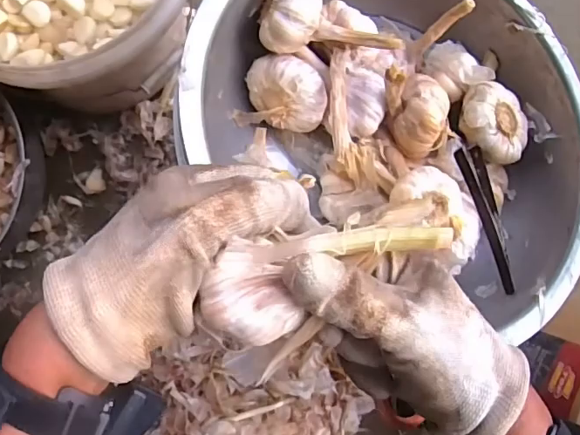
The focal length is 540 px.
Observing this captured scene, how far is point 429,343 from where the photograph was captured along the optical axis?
0.730 feet

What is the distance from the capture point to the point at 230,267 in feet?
0.729

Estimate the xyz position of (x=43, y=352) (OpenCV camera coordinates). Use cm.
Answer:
(-10.6, 5.8, 20.9)

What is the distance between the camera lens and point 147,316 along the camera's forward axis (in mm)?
223

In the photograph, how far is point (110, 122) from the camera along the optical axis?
689 millimetres

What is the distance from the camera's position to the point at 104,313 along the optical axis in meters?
0.209

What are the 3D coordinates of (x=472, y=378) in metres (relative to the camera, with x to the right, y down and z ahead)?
(0.086, 0.065, 0.226)

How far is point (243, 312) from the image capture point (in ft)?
0.738

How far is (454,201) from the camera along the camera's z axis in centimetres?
36.8

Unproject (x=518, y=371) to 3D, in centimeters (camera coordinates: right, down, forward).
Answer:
(11.5, 6.3, 23.7)

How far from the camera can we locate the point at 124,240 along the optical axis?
0.216m

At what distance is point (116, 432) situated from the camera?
26.1 centimetres
